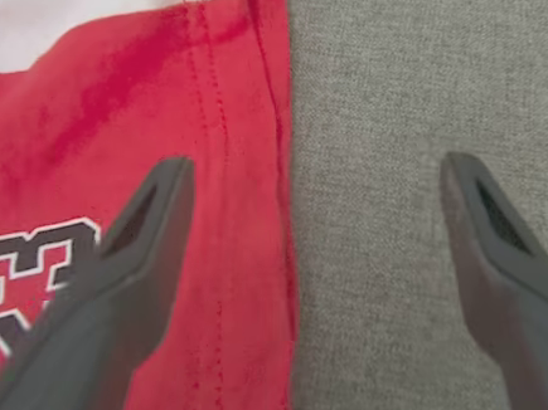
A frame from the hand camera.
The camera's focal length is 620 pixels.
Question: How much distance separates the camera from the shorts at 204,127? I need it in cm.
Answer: 15.6 cm

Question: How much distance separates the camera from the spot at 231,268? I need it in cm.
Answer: 14.1 cm

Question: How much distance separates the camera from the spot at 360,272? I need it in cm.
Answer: 14.3 cm

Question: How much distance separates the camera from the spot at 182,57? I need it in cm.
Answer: 16.3 cm

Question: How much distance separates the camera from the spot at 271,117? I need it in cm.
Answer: 15.8 cm

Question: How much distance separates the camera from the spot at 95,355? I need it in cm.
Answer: 7.5 cm

